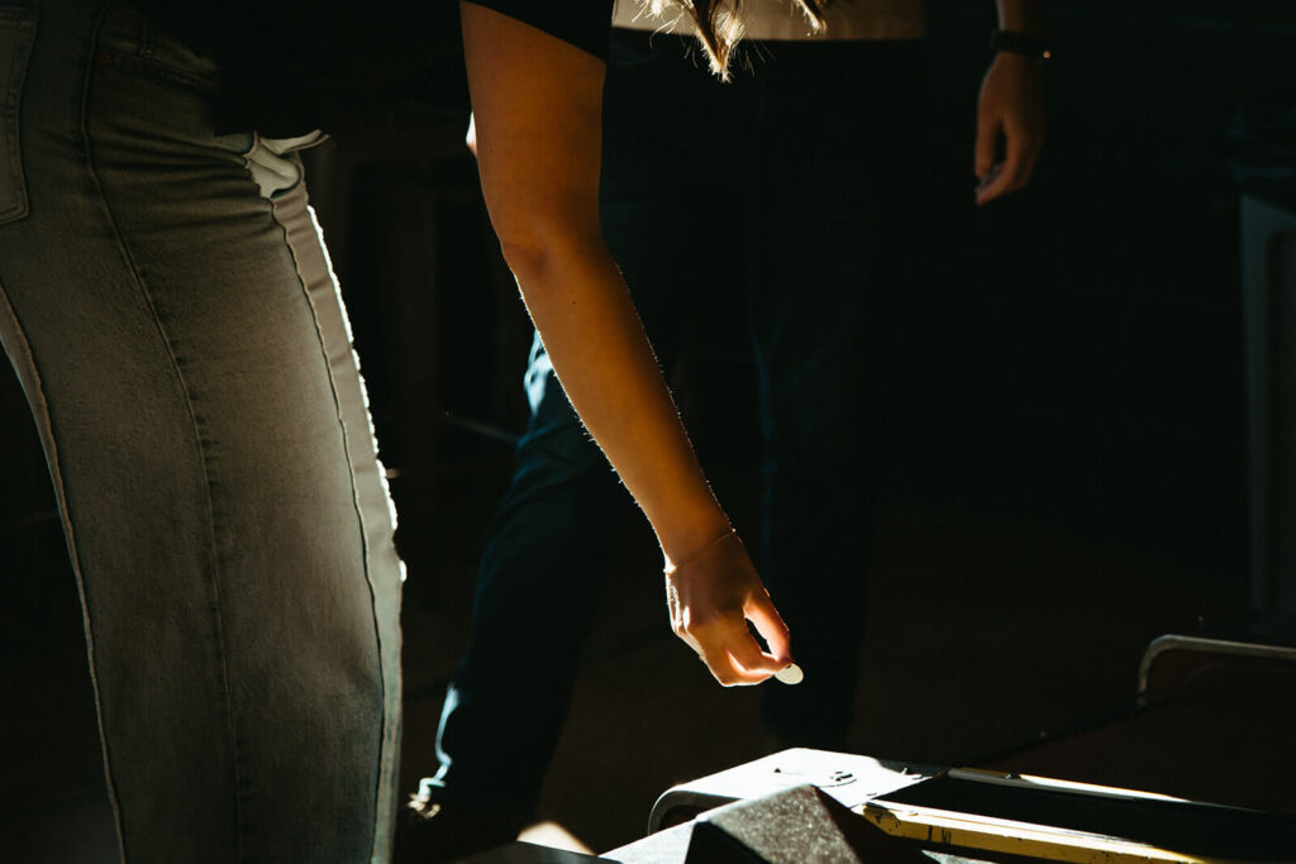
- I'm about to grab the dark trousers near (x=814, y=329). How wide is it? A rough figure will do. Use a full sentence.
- The dark trousers near (x=814, y=329) has a width of 0.3 metres.
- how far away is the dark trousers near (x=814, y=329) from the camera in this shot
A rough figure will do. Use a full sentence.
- From the viewpoint of this photo, the dark trousers near (x=814, y=329) is 2.4 metres away.
